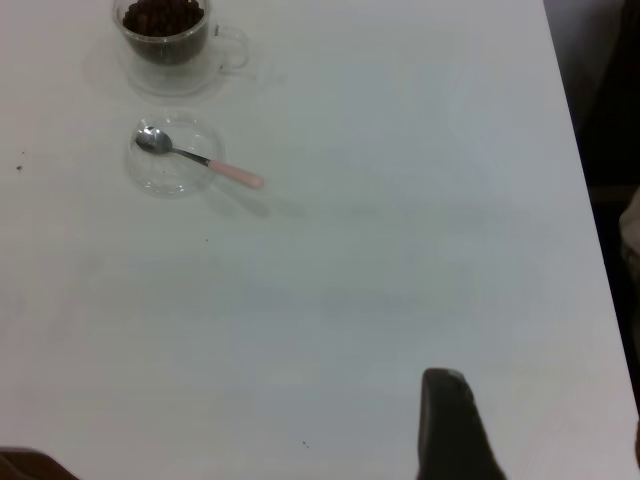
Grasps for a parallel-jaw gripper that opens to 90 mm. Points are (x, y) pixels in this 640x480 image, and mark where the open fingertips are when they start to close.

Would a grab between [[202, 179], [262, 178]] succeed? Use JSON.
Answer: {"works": false, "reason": "slips"}

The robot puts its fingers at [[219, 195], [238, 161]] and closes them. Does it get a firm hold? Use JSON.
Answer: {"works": true}

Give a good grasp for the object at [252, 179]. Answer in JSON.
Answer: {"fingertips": [[222, 191], [240, 166]]}

